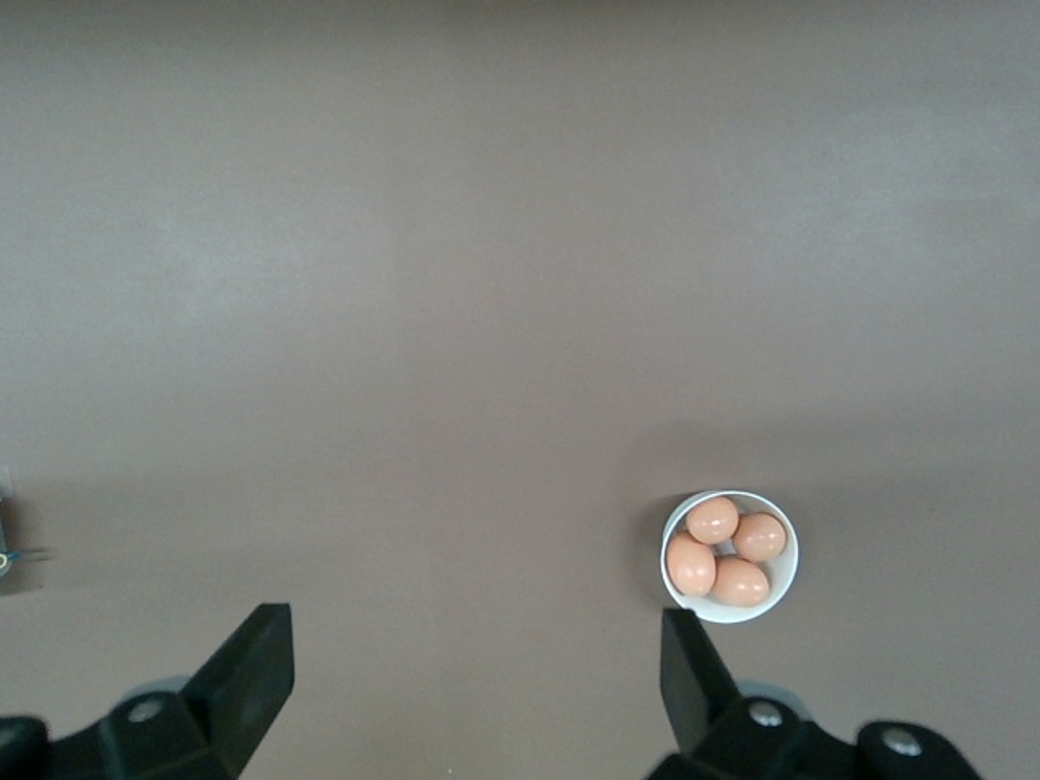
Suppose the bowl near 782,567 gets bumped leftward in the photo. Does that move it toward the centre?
yes
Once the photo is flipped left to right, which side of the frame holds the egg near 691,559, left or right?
left
